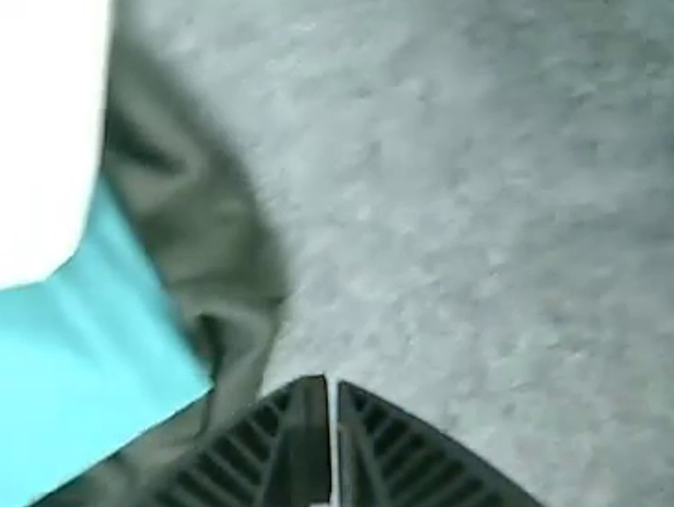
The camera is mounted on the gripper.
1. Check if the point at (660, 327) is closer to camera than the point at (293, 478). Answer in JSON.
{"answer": false}
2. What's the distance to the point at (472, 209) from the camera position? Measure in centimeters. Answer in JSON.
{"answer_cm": 24.7}
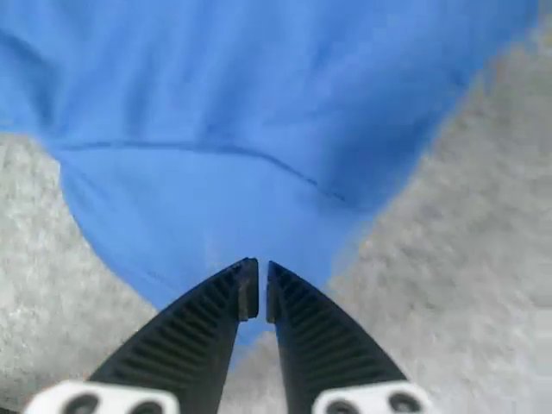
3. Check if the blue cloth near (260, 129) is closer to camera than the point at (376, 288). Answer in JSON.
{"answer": true}
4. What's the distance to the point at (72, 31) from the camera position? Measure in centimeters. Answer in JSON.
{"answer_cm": 15.5}
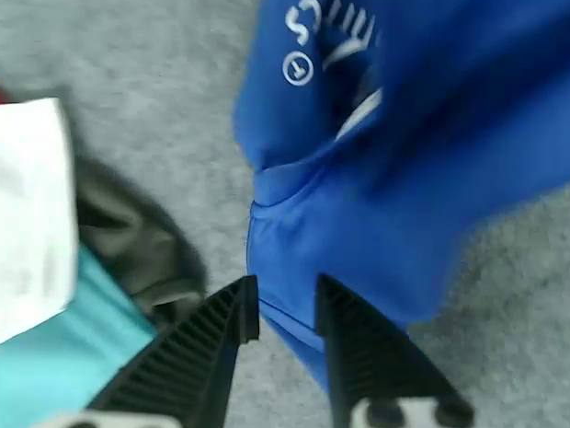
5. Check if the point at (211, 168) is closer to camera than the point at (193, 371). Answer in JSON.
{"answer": false}
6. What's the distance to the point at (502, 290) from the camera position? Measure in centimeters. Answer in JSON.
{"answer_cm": 22.8}
